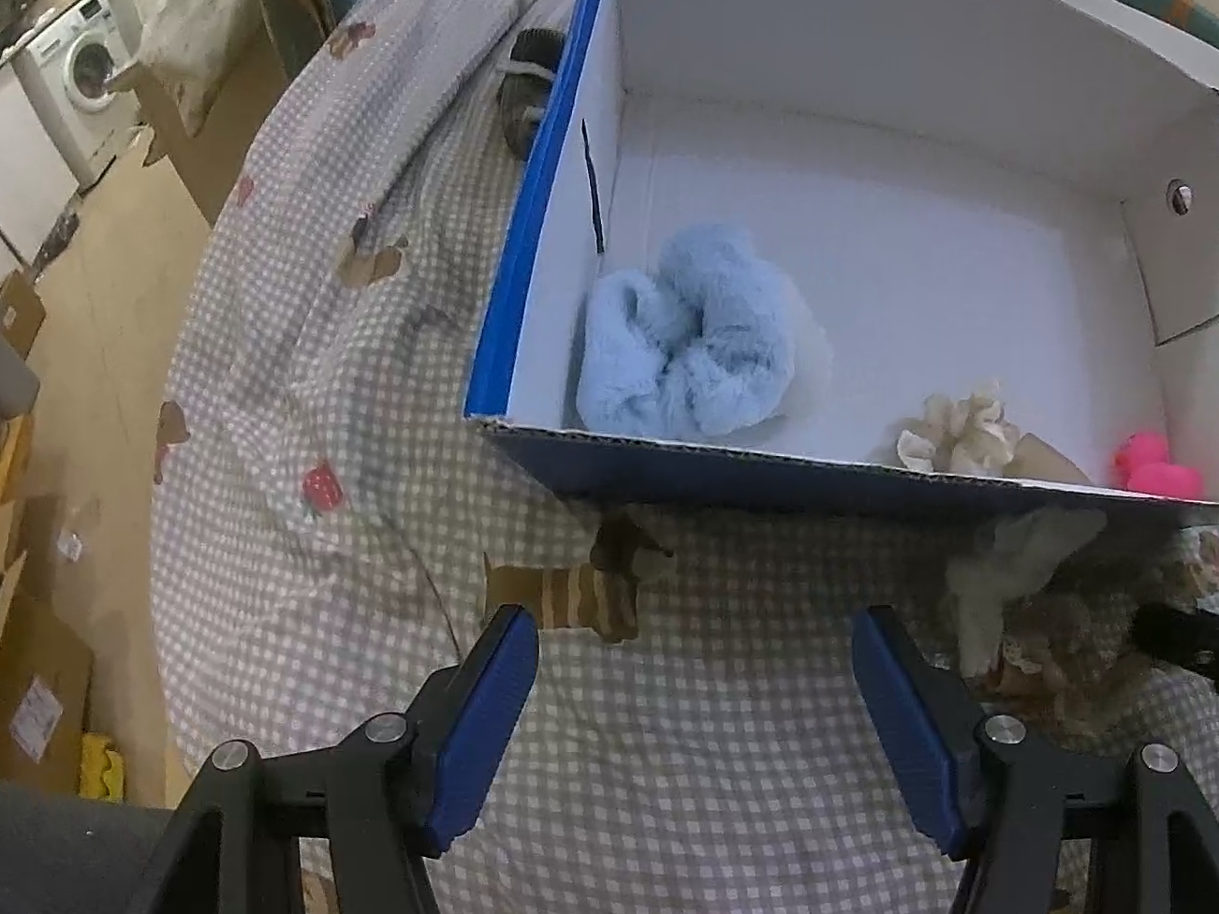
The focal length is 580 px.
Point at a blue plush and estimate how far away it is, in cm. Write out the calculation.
Pixel: (688, 345)
Endpoints: (585, 332), (792, 332)
Span in the image = 792 - 585 = 207 px
True span ≈ 7.2 cm
Depth = focal length × true span / span in the image = 580 × 7.2 / 207 = 20.2 cm
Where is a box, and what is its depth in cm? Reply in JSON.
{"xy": [959, 141], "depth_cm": 27.2}
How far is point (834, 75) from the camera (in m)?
0.242
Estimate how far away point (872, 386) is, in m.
0.241
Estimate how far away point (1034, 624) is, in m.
0.185
